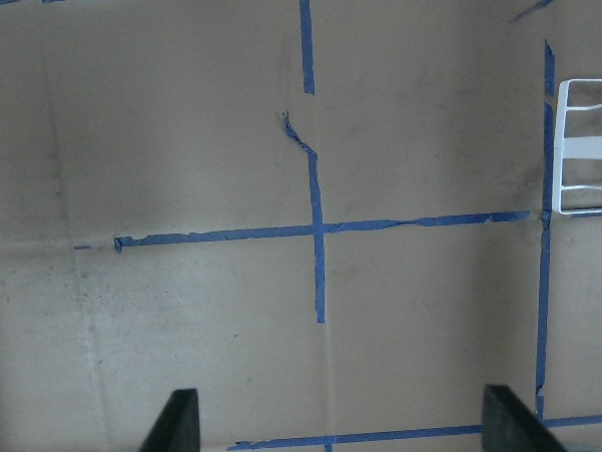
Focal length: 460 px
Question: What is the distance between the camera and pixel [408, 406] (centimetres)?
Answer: The z-distance from the camera to pixel [408, 406] is 51 cm.

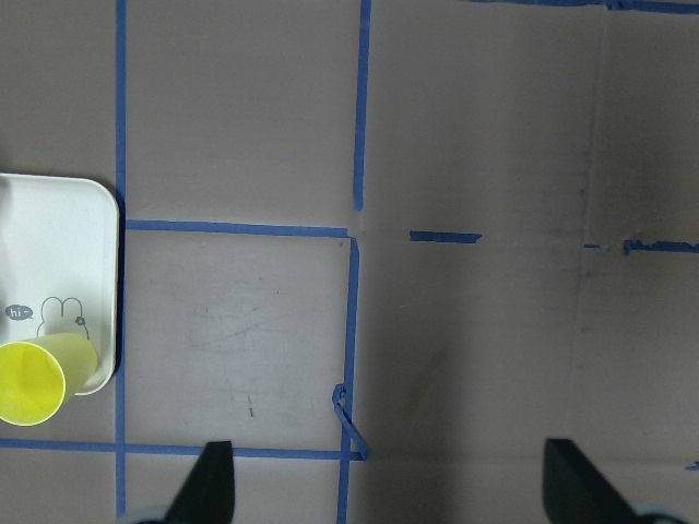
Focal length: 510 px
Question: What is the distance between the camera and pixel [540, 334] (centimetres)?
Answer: The z-distance from the camera to pixel [540, 334] is 53 cm.

